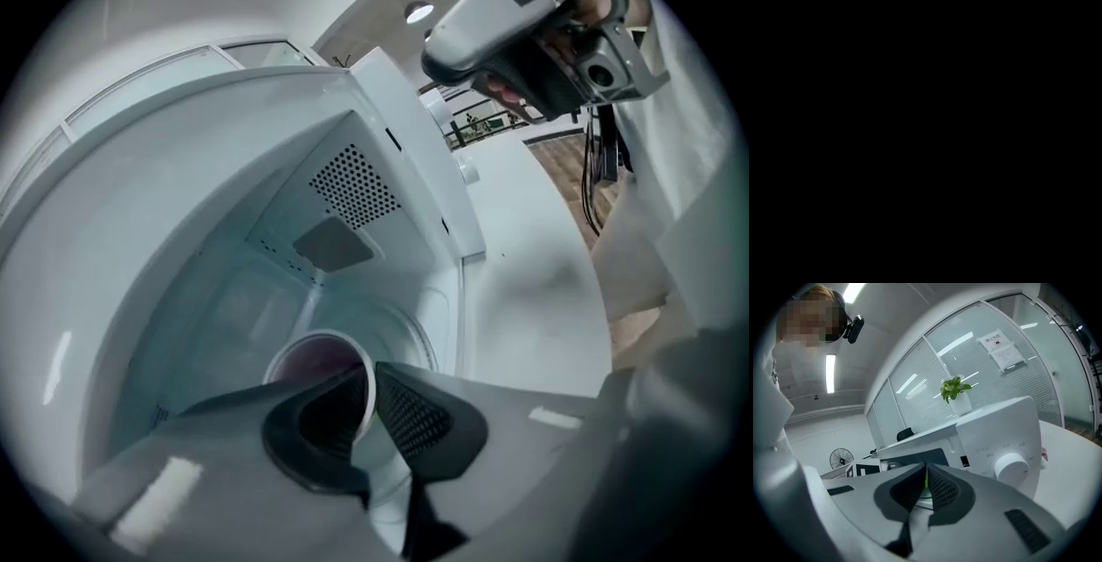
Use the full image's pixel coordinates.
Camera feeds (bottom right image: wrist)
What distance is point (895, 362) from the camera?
1.336 meters

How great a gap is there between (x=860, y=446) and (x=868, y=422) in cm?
96.7

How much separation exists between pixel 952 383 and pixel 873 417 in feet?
9.126

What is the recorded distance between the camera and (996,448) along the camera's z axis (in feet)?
0.241

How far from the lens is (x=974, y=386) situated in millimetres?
791

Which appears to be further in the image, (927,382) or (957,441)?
(927,382)

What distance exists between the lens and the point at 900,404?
148.0cm

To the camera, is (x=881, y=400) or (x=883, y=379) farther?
(x=881, y=400)

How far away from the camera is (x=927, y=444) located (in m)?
0.155

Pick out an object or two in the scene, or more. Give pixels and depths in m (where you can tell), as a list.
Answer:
- control panel (998,441): 0.072 m
- round knob (1011,467)

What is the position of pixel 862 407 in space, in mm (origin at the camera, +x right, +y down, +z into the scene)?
(-2550, -588, 2619)

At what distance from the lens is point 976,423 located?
0.082m

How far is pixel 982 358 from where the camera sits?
662mm

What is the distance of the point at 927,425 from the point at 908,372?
0.969m

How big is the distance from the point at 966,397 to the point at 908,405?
48.93 inches

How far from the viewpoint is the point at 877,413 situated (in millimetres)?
2124

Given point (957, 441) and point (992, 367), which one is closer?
point (957, 441)

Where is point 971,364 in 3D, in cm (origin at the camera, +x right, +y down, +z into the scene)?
(47.6, -64.9, 74.8)
